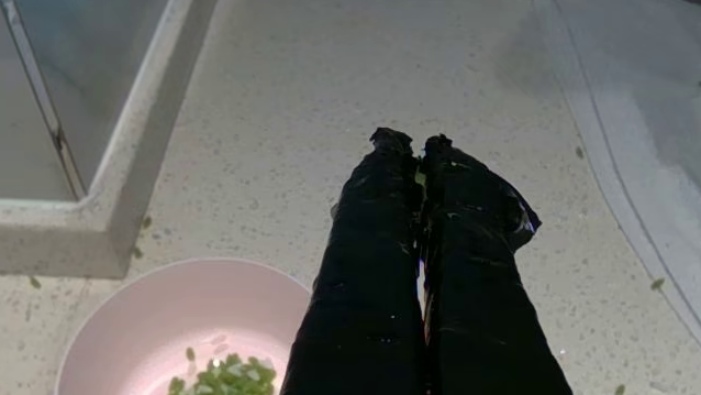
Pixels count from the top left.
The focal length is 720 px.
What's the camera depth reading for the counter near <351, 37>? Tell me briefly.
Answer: Roughly 54.0 cm from the viewpoint.
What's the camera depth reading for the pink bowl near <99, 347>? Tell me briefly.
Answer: Roughly 31.3 cm from the viewpoint.
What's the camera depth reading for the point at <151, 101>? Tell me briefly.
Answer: Roughly 42.4 cm from the viewpoint.
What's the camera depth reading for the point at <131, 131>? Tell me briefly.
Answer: Roughly 40.3 cm from the viewpoint.
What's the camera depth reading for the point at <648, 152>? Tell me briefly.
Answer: Roughly 45.2 cm from the viewpoint.
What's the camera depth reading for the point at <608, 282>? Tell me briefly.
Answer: Roughly 38.4 cm from the viewpoint.
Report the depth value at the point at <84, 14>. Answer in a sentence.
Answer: I'd say 35.3 cm.
